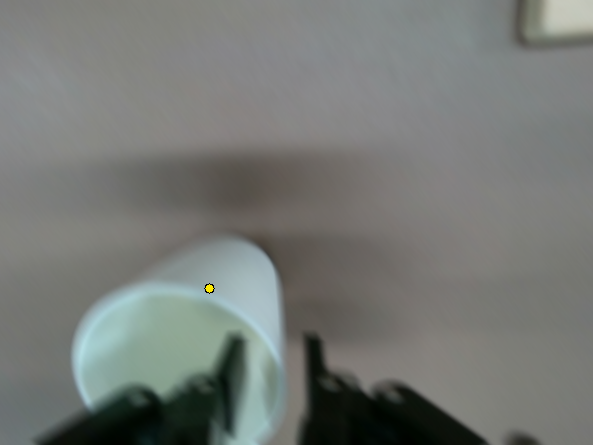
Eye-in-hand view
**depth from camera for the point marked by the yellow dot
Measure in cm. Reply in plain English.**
The camera is 12.9 cm from the point marked by the yellow dot.

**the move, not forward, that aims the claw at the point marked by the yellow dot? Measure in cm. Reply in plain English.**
Move the gripper 2.2 cm to the left and 4.0 cm up.

